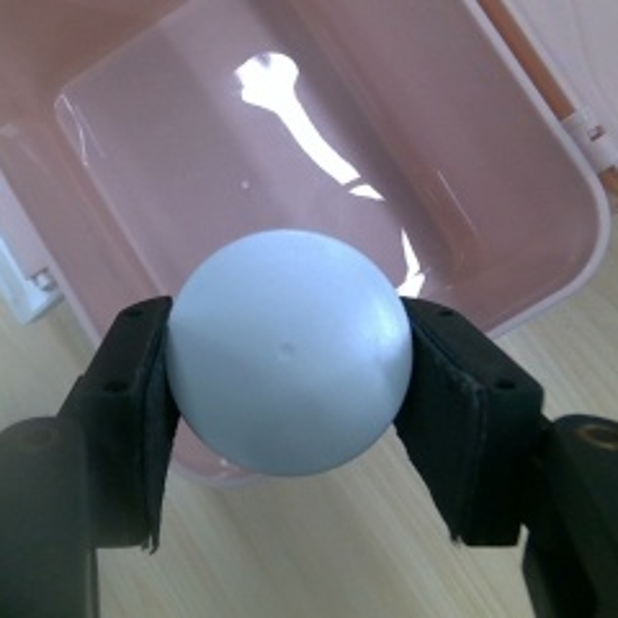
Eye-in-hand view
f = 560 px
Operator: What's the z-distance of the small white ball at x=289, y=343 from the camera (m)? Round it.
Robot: ~0.09 metres
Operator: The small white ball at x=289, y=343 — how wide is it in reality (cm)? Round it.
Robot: ~4 centimetres
